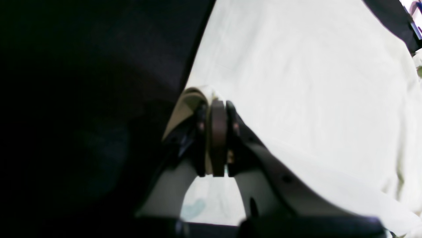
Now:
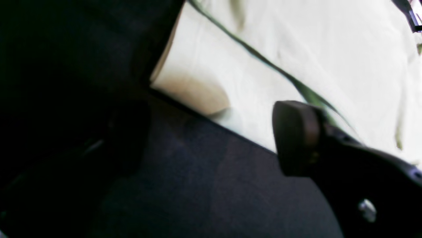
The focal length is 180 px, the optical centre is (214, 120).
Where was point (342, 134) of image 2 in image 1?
on the gripper
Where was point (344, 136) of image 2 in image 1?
on the gripper
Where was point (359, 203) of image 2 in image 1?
on the gripper
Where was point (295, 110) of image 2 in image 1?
on the gripper
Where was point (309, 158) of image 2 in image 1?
on the gripper
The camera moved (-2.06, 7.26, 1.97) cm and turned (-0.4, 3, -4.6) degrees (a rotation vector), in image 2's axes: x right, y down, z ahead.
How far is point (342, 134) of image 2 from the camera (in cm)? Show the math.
Match in image 1: it moves with the camera, so can't triangulate
Depth: about 6.2 cm
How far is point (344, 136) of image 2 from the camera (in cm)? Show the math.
Match in image 1: it moves with the camera, so can't triangulate
Depth: about 6.1 cm
